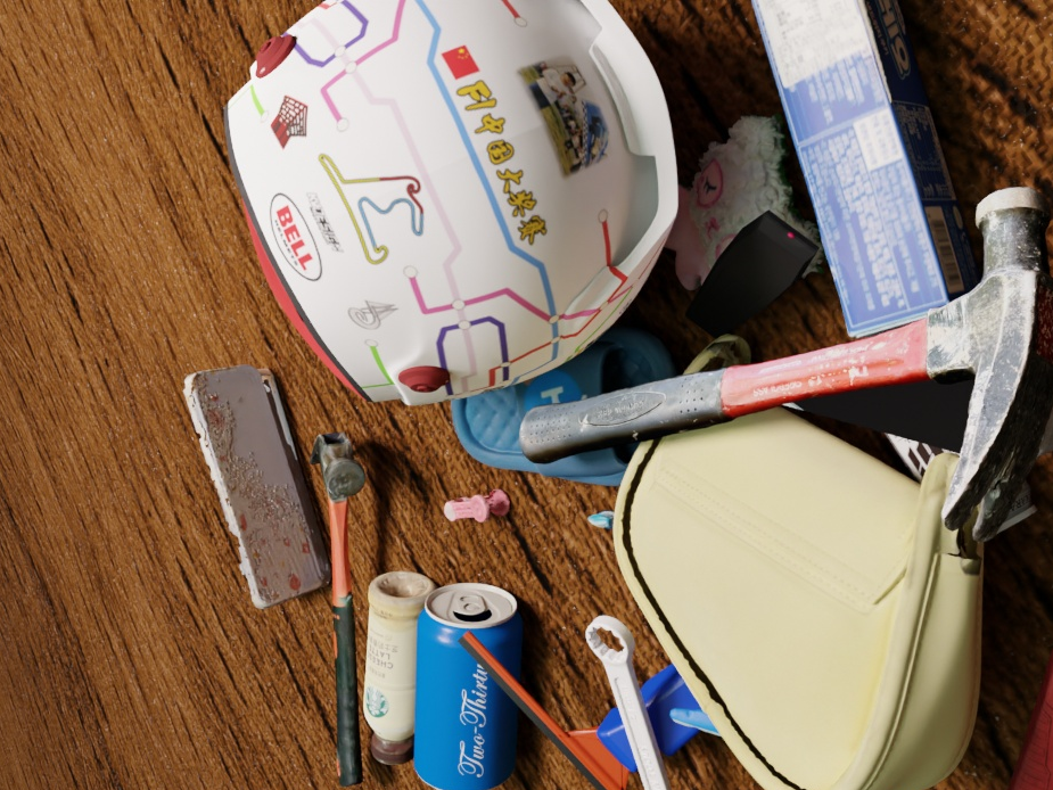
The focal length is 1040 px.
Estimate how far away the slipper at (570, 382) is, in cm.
70.0
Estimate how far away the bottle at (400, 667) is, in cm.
87.3
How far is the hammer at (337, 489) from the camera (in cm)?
89.6
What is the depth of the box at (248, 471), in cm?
95.8
